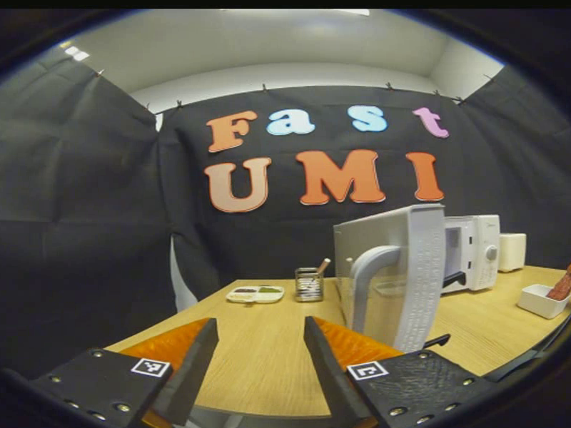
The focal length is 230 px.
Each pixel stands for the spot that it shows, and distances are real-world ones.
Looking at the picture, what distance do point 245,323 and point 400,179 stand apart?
0.941m

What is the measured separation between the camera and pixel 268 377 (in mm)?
233

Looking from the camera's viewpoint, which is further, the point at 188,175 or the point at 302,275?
the point at 188,175

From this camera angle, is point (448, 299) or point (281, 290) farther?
point (281, 290)

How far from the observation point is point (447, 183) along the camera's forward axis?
0.900 meters

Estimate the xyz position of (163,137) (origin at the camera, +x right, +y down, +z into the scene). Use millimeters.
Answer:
(-685, -526, 1119)

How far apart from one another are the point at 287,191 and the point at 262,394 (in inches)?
35.04

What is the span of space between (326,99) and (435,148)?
64.2 cm

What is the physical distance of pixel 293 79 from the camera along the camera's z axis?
1.361 m

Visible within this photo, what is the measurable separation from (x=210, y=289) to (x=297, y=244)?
499mm

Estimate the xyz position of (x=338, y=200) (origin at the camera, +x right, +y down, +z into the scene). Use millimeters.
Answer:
(236, -72, 989)

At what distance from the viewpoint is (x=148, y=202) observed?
976mm

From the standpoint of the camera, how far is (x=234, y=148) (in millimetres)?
1075

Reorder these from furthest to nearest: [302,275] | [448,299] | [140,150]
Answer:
[140,150]
[302,275]
[448,299]

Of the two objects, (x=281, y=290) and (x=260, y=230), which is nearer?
(x=281, y=290)

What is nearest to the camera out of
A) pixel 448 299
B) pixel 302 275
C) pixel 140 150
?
pixel 448 299

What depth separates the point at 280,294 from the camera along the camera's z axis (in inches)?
25.26

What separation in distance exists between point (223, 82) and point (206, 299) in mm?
1654

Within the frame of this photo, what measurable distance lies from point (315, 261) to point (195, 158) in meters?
0.839

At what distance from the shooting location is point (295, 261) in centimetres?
99.2

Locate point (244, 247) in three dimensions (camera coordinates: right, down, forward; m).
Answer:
(-0.186, 0.174, 1.009)

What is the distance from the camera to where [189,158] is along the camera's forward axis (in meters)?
1.117

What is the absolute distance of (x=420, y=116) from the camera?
3.173 feet
